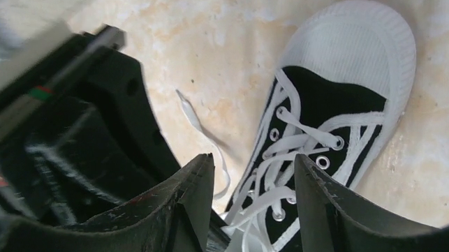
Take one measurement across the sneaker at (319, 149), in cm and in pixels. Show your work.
Real span ~ 8.0 cm
Opposite edges: (259, 127), (368, 167)
Span in the image = sqrt((368 - 259)**2 + (167 - 127)**2) = 116 px
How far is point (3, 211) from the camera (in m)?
0.110
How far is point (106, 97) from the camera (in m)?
0.116
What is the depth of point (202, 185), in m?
0.115
